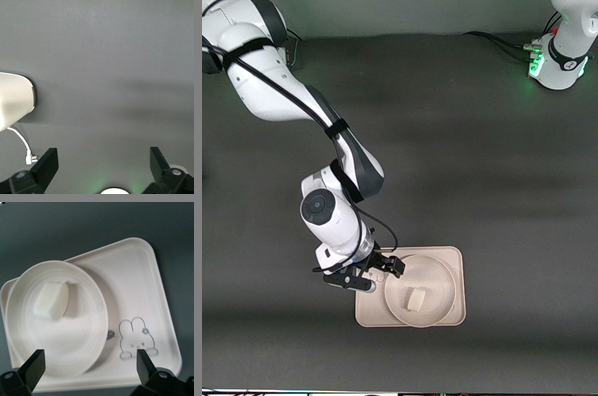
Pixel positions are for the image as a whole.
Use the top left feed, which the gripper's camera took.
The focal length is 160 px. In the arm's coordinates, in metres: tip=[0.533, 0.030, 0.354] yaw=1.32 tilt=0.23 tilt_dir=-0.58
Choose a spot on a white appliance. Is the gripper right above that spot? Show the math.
White appliance: pixel (7, 102)
Going straight down, the gripper lands at: (119, 82)
Gap right in the picture ≈ -0.282 m
Gap up in the picture ≈ -0.020 m
Picture right, in the arm's axes = (cos(yaw), sin(yaw)) = (cos(1.32), sin(1.32)) = (0.248, 0.969)
Picture up, in the arm's axes = (-sin(yaw), cos(yaw)) = (-0.969, 0.248)
Move = gap right * picture right + gap up * picture up = -0.282 * (0.248, 0.969) + (-0.020) * (-0.969, 0.248) = (-0.051, -0.278) m
New position = tip + move = (0.533, 0.030) + (-0.051, -0.278) = (0.482, -0.248) m
Distance to move = sqrt((-0.051)^2 + (-0.278)^2) = 0.283 m
Lined up (within 0.02 m)? 0.283 >= 0.02, so no
